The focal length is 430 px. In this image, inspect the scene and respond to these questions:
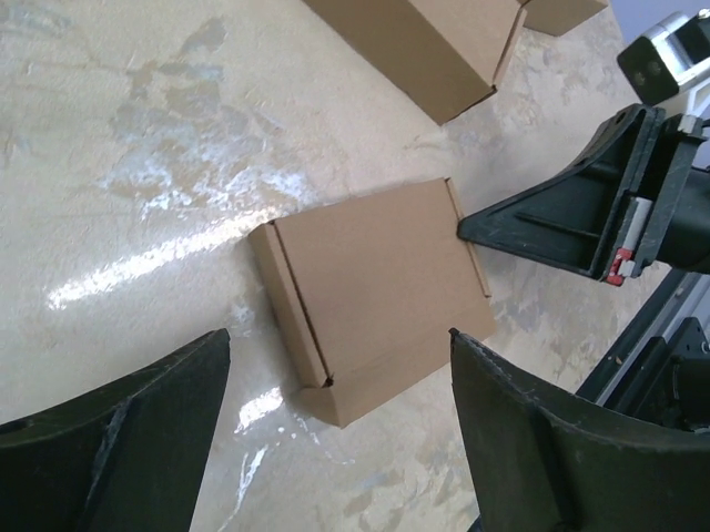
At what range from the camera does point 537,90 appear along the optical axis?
1.327ft

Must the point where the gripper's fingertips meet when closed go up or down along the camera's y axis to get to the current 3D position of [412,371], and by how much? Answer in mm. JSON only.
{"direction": "down", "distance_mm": 31}

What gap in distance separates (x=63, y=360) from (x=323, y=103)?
193 mm

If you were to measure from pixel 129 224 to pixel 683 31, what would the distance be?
1.012 feet

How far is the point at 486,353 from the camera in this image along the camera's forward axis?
12.1 centimetres

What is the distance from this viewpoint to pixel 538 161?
38.4 cm

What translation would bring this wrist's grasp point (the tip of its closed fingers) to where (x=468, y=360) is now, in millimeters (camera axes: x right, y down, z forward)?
(39, 2, -25)

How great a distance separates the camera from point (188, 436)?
0.362 ft

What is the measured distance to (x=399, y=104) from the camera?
0.30 metres

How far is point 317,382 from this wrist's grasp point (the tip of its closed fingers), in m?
0.07

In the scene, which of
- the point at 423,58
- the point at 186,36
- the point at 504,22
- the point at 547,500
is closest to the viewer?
the point at 547,500

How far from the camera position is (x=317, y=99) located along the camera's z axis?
263 millimetres

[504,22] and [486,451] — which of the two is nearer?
[486,451]

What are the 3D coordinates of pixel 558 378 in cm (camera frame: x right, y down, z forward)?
(15.9, 8.8, 34.7)

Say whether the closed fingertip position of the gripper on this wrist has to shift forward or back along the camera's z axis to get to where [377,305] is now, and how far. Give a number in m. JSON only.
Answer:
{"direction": "forward", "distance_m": 0.082}

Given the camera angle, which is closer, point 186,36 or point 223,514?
point 223,514

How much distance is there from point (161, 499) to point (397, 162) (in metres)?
0.24

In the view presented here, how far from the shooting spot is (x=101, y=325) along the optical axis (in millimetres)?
182

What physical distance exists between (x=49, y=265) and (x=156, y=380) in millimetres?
117

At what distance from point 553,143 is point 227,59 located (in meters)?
0.30

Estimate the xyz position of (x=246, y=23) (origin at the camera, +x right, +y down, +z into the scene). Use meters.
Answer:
(-0.066, -0.140, 0.245)

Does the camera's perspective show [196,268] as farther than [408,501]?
No

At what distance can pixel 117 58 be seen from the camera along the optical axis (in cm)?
20.3

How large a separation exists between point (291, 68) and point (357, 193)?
84 mm

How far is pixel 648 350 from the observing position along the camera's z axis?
431mm

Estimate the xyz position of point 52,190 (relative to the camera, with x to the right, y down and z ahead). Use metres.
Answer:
(-0.130, -0.034, 0.180)

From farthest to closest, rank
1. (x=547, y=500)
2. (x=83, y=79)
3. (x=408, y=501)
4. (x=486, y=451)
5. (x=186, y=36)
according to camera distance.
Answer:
(x=408, y=501)
(x=186, y=36)
(x=83, y=79)
(x=486, y=451)
(x=547, y=500)
